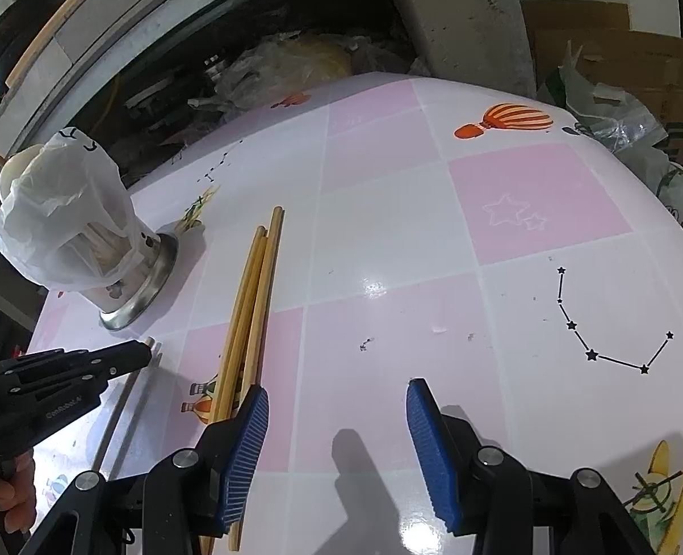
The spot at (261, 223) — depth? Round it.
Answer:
28 centimetres
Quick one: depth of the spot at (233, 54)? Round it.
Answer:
68 centimetres
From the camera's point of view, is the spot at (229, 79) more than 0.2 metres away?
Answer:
yep
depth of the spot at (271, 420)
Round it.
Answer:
17 centimetres
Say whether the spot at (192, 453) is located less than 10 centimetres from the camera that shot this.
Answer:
yep
